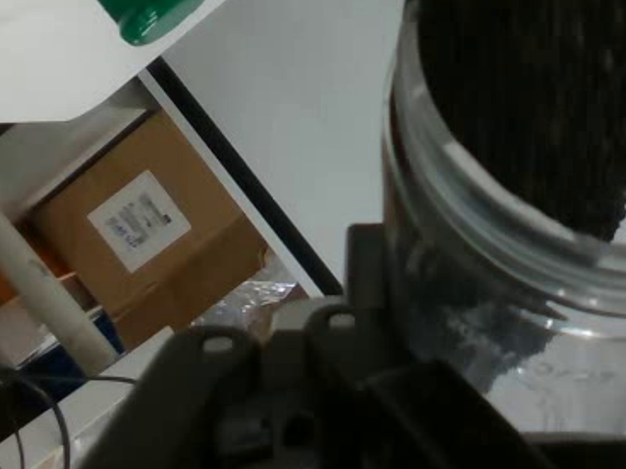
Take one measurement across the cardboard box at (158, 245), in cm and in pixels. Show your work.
True span ≈ 22.7 cm
Edges: (95, 163), (207, 308)
Span in the image = √((207 - 95)² + (308 - 163)²) = 183 px
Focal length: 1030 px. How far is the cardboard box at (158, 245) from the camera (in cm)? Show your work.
Depth = focal length × true span / span in the image = 1030 × 22.7 / 183 = 127.8 cm
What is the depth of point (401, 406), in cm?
11.3
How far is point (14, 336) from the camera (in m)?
1.21
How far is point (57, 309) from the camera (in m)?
1.13
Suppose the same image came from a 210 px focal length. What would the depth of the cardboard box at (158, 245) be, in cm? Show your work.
Depth = focal length × true span / span in the image = 210 × 22.7 / 183 = 26.0 cm
